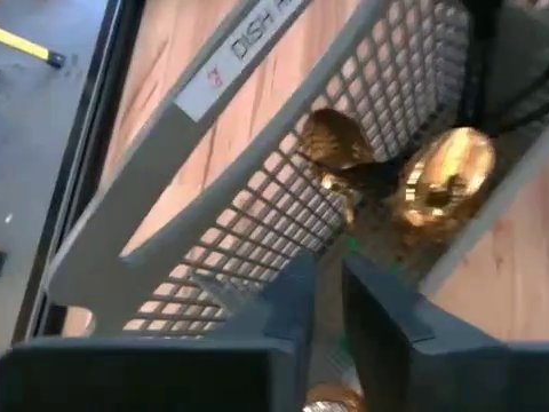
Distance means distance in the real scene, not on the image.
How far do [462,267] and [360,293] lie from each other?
0.219 meters

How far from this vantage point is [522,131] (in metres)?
0.268

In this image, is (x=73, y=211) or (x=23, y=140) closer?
(x=73, y=211)

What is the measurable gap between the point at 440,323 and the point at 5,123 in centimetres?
234.0

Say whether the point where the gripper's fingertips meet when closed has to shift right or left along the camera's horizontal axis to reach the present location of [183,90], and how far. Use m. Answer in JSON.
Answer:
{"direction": "left", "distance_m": 0.047}

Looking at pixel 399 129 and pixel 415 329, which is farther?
pixel 399 129

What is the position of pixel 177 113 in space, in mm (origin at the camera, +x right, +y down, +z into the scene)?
(-35, -34, 137)

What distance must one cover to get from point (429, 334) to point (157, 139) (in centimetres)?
11.4

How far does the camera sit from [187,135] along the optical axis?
144mm

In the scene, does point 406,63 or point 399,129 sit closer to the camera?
point 406,63

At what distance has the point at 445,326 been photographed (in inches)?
2.48

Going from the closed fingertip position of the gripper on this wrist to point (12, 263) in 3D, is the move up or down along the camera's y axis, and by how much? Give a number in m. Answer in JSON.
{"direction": "down", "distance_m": 0.220}

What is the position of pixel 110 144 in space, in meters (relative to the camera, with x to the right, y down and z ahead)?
(-0.191, -0.071, 0.440)

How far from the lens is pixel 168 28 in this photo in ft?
1.513

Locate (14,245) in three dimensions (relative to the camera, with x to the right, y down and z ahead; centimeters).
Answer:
(-110.0, 16.7, 159.8)

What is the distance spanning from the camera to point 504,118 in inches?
10.10

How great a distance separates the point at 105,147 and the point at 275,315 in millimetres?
428

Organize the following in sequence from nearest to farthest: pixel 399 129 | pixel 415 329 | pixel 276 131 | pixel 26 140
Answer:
pixel 415 329 → pixel 276 131 → pixel 399 129 → pixel 26 140

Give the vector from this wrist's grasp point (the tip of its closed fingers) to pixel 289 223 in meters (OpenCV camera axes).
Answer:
(-0.004, -0.008, 0.138)

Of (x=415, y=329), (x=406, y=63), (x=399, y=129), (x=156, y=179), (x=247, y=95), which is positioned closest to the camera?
(x=415, y=329)

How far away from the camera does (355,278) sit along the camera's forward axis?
8.7cm

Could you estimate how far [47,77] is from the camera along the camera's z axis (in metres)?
1.887

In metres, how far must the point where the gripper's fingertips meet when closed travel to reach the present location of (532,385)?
0.076

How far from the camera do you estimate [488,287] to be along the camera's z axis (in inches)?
9.99

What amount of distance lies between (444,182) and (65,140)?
1.832 metres

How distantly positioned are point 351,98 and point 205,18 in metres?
0.307

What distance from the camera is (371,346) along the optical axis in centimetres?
7.7
